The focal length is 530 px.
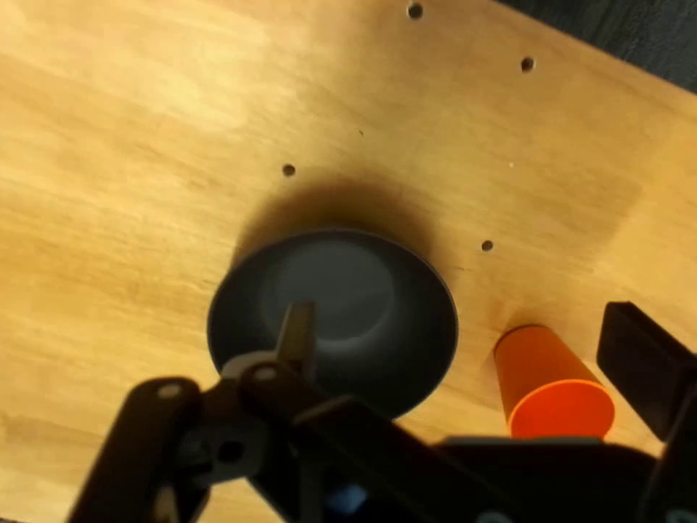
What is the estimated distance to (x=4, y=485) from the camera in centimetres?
52.1

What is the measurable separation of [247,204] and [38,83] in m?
0.152

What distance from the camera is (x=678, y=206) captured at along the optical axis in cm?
38.9

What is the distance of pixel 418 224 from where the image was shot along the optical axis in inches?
15.52

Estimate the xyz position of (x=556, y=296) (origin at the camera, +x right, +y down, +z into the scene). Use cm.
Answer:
(16.7, 2.8, 42.4)

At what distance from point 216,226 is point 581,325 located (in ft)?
0.996

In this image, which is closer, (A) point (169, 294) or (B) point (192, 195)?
(B) point (192, 195)

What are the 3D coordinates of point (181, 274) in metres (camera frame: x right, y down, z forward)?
(-0.128, 0.010, 0.414)

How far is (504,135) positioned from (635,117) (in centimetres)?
8.9

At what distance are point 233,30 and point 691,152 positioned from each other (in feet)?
1.059

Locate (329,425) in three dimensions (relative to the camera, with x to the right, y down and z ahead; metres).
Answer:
(-0.003, 0.028, 0.091)

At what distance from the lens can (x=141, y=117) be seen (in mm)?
360

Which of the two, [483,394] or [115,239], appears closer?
[115,239]

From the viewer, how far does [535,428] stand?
0.408 meters

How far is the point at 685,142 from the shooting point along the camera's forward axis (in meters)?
0.367

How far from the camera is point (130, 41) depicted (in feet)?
1.114

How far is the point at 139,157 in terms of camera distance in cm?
37.2

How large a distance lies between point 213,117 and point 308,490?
309 mm

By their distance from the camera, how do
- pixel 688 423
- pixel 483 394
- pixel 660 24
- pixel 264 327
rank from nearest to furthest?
pixel 688 423
pixel 264 327
pixel 483 394
pixel 660 24

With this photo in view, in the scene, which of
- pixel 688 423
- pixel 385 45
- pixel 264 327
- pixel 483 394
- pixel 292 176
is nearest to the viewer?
pixel 688 423

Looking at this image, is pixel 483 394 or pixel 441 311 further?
pixel 483 394

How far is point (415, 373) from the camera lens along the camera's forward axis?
1.339ft

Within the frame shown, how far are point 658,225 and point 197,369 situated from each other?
0.385 m
